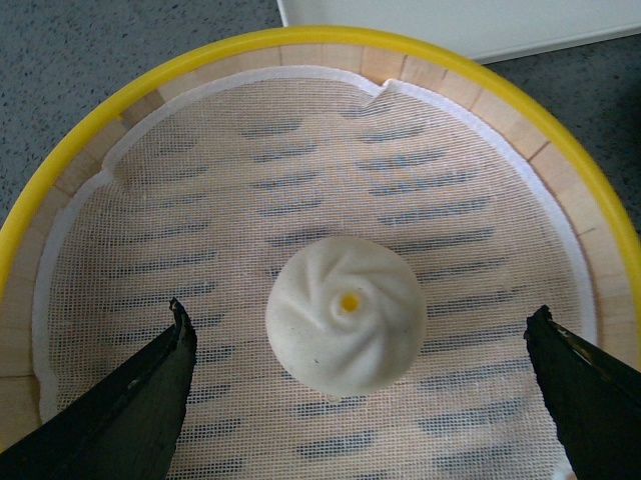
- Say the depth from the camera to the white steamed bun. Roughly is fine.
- 121 millimeters.
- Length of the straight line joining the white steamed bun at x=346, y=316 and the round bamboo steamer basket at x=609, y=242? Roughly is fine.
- 97 millimeters.
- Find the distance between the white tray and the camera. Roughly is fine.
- 226 millimeters.
